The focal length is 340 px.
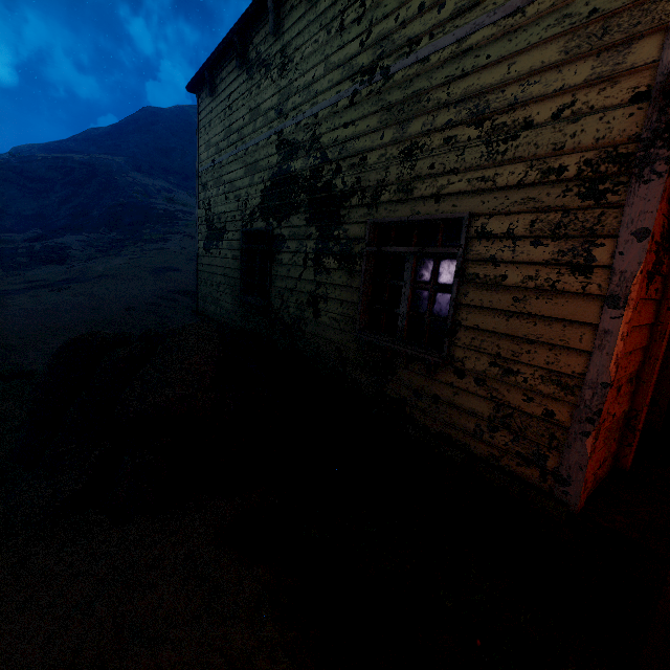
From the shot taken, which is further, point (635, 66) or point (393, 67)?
point (393, 67)

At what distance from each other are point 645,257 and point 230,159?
306 inches

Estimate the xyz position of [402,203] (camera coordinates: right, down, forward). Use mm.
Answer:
(783, -1523, 3883)

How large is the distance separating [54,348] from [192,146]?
136ft

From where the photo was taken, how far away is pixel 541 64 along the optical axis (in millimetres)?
2691

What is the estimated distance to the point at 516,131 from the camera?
2.88 meters

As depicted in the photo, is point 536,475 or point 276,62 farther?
point 276,62

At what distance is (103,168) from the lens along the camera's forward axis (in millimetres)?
29891

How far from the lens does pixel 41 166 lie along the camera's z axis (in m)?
28.9

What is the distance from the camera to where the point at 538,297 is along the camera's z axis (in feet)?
9.23

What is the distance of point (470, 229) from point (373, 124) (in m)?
2.02

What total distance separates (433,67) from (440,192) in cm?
129

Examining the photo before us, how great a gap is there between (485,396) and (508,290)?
1.02 m

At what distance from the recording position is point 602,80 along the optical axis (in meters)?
2.40

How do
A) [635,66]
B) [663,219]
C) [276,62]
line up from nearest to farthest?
[635,66]
[663,219]
[276,62]

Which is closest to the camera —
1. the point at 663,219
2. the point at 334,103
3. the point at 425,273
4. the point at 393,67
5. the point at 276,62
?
the point at 663,219

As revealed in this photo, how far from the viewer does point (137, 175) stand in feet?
107

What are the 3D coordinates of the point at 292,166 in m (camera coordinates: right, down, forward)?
(-0.71, -2.83, 5.64)

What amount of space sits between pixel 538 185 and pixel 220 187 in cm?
748

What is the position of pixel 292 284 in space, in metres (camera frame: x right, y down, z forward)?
(-0.74, -0.89, 5.85)

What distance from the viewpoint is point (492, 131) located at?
3.04m

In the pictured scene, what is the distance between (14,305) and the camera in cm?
1195

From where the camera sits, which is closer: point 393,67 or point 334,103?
point 393,67
